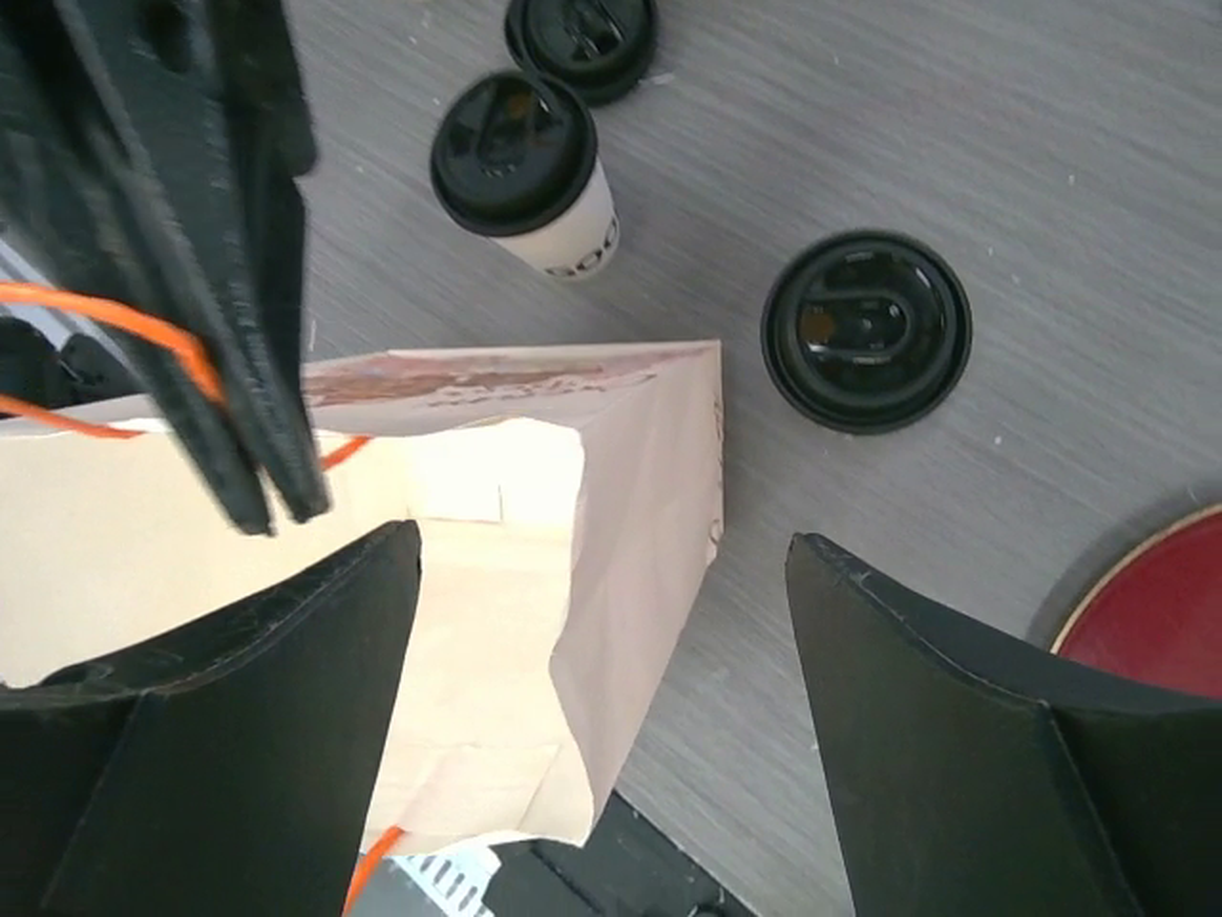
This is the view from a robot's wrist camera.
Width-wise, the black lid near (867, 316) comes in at 8.7 cm.
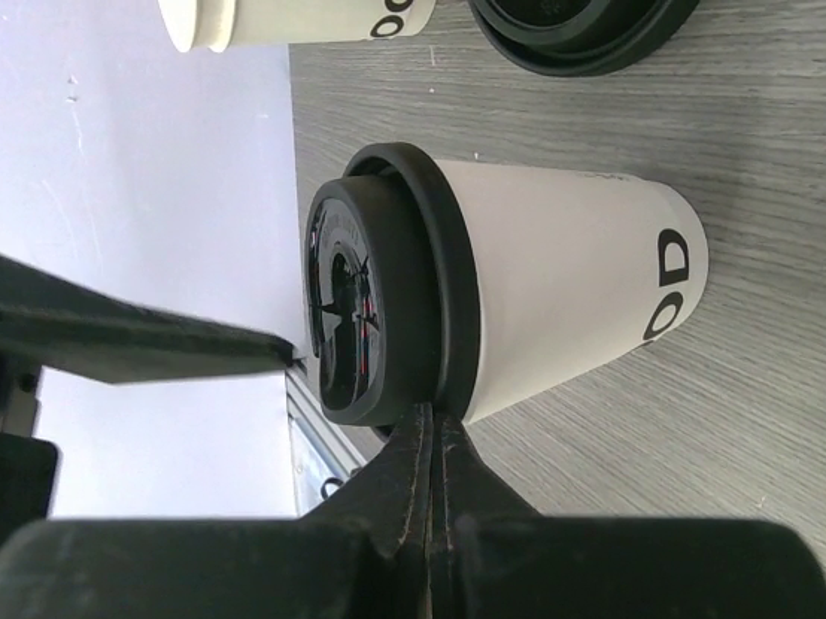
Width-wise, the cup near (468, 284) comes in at 6.8 cm.
